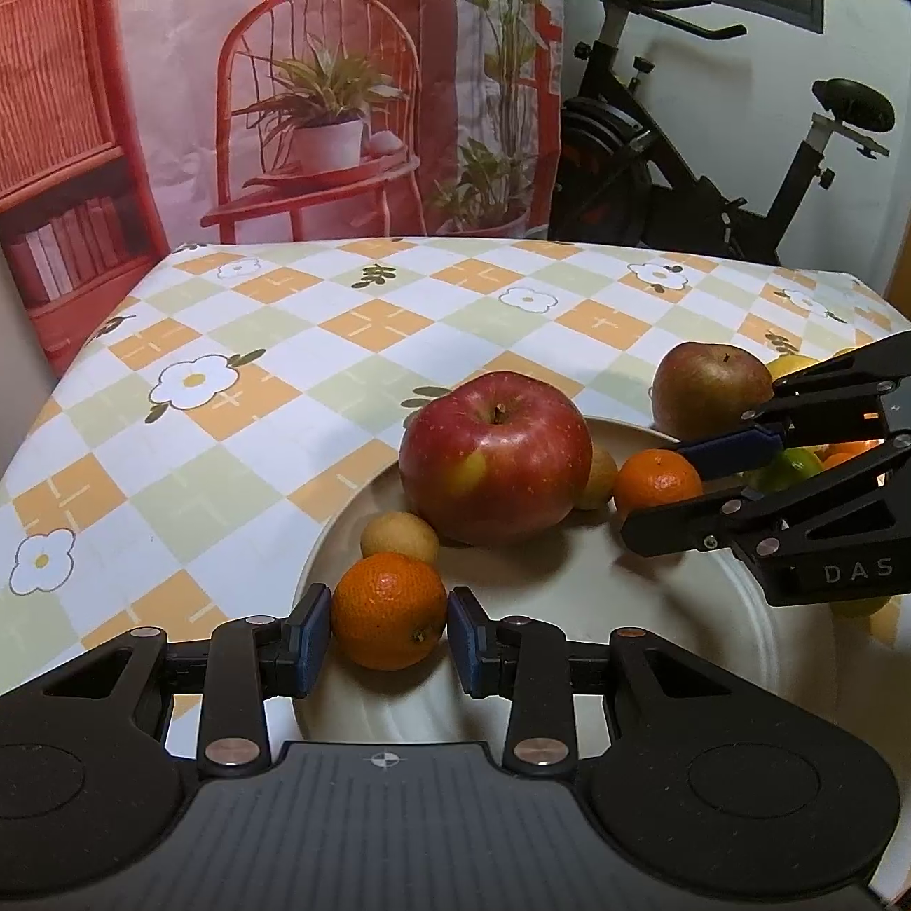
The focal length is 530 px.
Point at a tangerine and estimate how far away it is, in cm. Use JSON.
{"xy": [390, 599], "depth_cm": 14.4}
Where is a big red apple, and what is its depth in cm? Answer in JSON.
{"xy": [495, 460], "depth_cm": 16.2}
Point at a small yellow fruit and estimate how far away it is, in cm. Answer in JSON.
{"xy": [390, 532], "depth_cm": 17.8}
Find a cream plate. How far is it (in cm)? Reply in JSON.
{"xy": [573, 577], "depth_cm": 19.2}
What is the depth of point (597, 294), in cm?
37.1
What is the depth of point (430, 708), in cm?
15.8
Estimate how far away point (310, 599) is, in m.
0.135
